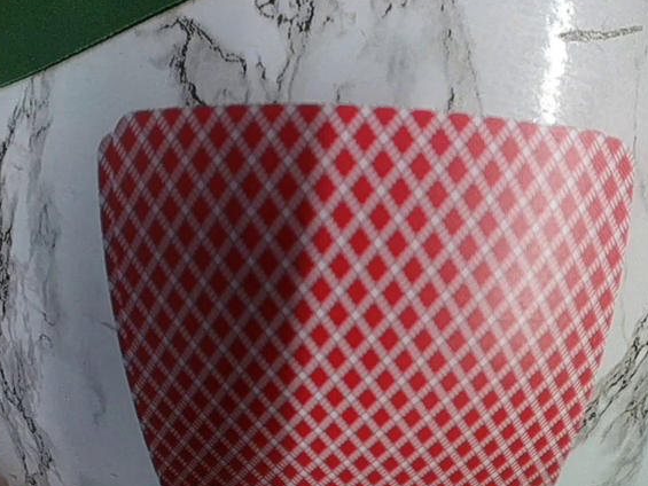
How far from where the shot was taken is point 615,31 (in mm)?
71

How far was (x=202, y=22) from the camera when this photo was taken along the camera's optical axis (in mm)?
83

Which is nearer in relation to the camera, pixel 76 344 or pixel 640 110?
pixel 640 110

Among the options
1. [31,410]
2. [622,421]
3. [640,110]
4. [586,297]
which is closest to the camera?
[586,297]

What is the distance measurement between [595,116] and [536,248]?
6.9 cm

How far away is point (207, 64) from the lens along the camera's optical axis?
0.086 metres

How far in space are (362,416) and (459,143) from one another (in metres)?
0.033

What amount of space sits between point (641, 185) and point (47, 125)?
6.80 inches

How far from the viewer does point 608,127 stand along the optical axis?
0.256ft

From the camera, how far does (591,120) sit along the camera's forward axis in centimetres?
7.8

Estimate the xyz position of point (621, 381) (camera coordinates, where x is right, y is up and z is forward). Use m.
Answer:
(0.098, -0.045, 0.096)

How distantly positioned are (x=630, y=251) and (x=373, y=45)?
8.9cm

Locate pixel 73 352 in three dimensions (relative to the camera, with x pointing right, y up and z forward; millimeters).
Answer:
(-89, -38, 114)

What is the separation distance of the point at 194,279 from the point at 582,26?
104mm

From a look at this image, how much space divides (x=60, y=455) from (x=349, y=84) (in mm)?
194

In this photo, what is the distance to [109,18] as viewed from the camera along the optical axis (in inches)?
3.25

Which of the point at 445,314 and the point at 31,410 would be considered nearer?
the point at 445,314

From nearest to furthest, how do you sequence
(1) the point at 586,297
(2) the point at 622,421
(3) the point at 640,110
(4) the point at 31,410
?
(1) the point at 586,297 → (3) the point at 640,110 → (2) the point at 622,421 → (4) the point at 31,410

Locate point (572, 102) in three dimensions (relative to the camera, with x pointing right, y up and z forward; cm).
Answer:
(6.1, 3.6, 7.8)

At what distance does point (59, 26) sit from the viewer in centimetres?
8.4

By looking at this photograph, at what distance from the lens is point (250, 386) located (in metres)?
0.043

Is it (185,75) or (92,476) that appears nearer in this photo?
(185,75)

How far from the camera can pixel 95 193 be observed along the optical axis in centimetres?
9.7
